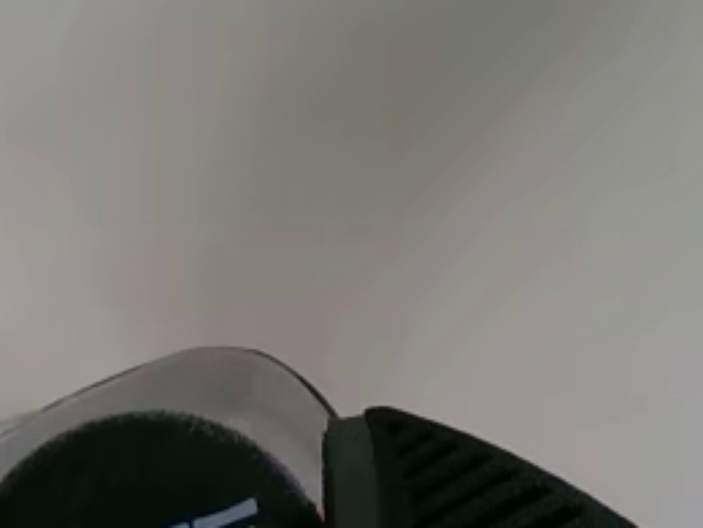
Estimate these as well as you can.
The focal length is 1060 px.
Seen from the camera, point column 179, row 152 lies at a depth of 15 in.
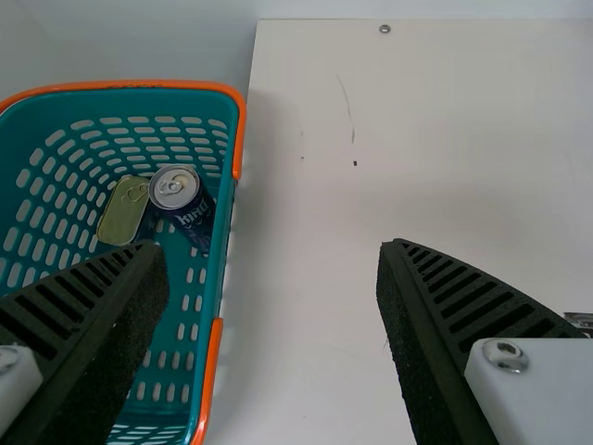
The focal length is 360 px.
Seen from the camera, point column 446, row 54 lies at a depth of 18 in.
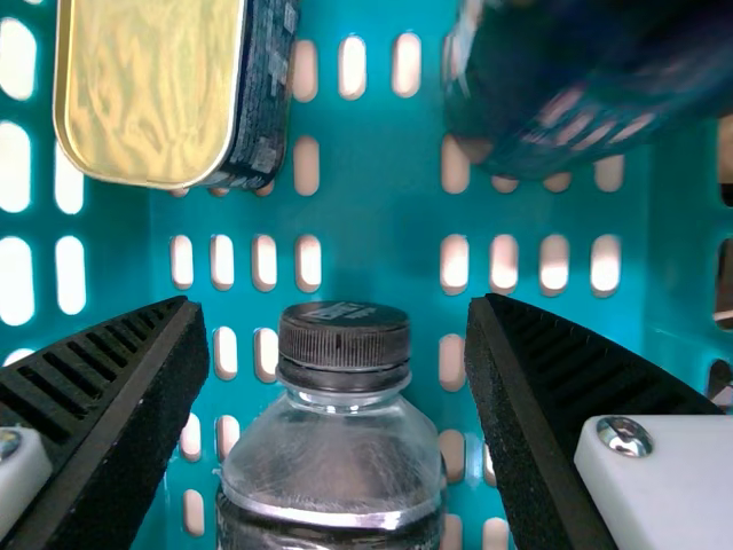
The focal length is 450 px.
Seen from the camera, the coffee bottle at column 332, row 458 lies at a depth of 5 in.
